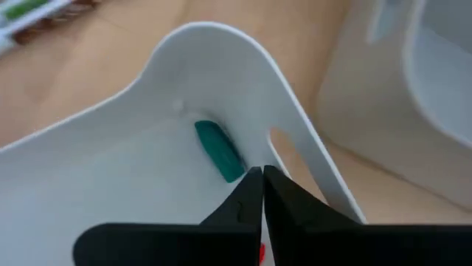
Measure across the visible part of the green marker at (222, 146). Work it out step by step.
Physical span ~ 1.5 cm
Edge pixels: (209, 155), (230, 141)
Span in the image = sqrt((230 - 209)**2 + (155 - 141)**2) = 25 px
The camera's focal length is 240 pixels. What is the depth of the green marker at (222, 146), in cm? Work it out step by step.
Depth = focal length * physical span / span in the image = 240 * 1.5 / 25 = 14.4 cm
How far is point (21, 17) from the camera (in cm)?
12.9
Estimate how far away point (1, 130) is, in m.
0.130
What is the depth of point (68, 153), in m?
0.133
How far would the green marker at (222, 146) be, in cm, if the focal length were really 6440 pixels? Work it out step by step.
Depth = focal length * physical span / span in the image = 6440 * 1.5 / 25 = 386.4 cm
